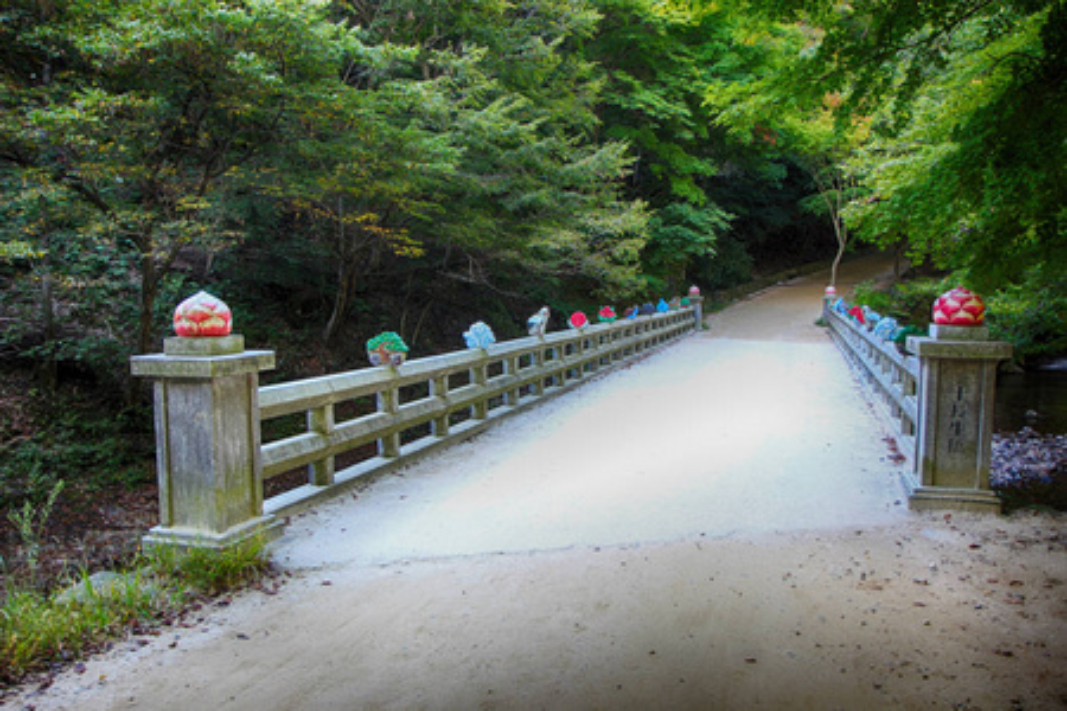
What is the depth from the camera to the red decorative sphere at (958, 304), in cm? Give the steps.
Edge pixels: (932, 306), (985, 306)
Physical size across the line of sight ≈ 37.4 cm
Apparent size = 985 - 932 = 53 px
Focal length ≈ 720 px
Depth = focal length × physical size / apparent size = 720 × 37.4 / 53 = 508.1 cm
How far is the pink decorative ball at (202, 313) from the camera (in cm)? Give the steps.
Edge pixels: (173, 314), (232, 314)
Physical size across the line of sight ≈ 34.7 cm
Apparent size = 232 - 173 = 59 px
Depth = focal length × physical size / apparent size = 720 × 34.7 / 59 = 423.5 cm
